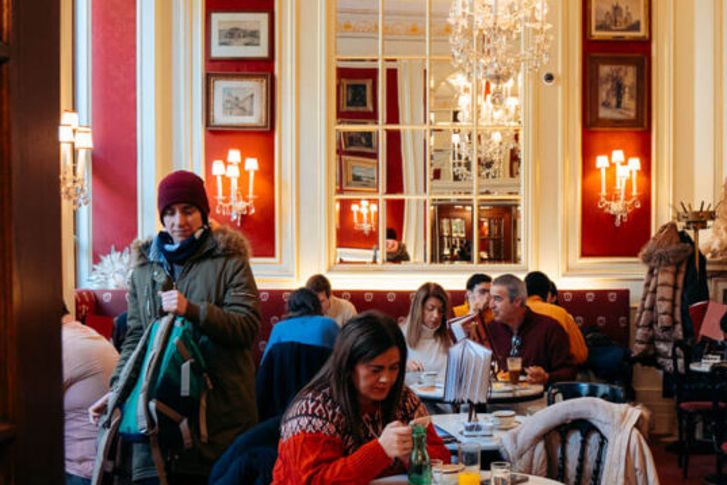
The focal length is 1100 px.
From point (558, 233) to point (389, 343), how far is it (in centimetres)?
639

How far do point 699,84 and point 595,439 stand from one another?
640cm

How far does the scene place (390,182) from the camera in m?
9.97

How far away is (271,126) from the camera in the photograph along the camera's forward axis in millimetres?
9713

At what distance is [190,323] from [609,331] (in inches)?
231

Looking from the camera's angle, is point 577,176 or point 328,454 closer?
point 328,454

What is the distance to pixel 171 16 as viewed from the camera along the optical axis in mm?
9673

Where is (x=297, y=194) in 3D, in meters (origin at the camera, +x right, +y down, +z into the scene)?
(-0.58, -0.43, 9.70)

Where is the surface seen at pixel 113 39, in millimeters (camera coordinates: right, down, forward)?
(-2142, -1731, 9347)

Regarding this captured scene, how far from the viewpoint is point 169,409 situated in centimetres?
431

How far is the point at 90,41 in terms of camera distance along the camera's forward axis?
9.34 m

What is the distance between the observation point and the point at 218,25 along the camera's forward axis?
31.7ft

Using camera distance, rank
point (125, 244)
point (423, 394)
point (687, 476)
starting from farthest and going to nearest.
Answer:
1. point (125, 244)
2. point (687, 476)
3. point (423, 394)

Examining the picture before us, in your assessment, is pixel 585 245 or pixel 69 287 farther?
pixel 585 245

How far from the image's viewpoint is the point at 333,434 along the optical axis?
11.3ft

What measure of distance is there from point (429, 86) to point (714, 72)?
251cm

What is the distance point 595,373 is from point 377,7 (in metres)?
3.78

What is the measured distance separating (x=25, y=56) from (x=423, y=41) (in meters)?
9.11

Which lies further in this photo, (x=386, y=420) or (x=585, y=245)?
(x=585, y=245)

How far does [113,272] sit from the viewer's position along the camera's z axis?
9.15 meters

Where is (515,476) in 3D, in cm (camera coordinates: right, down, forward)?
(51, 78, 372)

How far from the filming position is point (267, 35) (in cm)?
969

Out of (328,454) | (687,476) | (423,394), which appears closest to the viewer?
(328,454)
